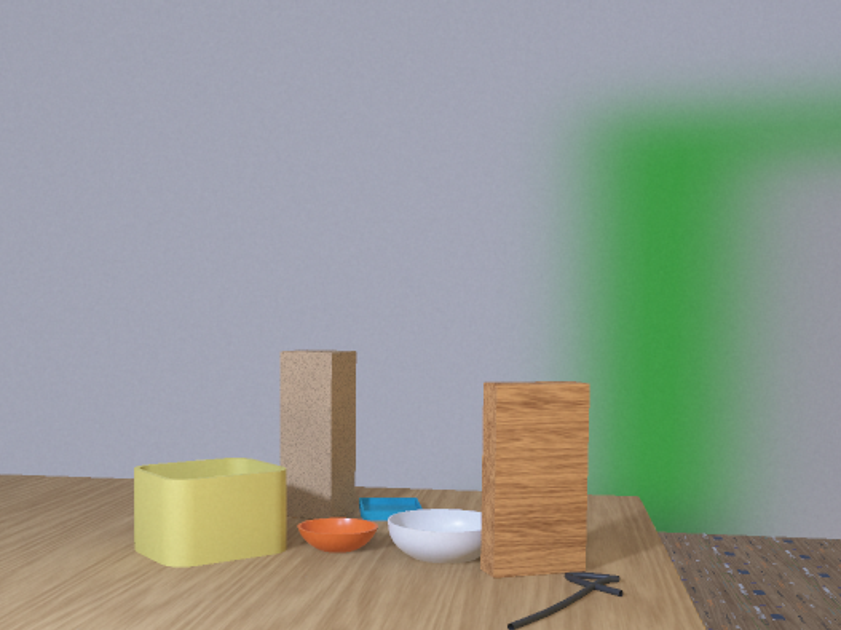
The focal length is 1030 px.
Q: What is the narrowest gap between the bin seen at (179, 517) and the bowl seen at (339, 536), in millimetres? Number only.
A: 11
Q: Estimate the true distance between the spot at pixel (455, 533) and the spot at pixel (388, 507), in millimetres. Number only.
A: 295
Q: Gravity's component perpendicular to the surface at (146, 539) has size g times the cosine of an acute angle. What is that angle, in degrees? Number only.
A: 90
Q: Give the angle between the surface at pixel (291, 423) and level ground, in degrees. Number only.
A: 90
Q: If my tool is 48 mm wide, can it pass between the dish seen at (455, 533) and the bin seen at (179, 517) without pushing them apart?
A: Yes.
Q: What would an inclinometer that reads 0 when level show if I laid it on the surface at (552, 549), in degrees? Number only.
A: 90
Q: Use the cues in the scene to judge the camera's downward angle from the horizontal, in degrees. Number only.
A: 0
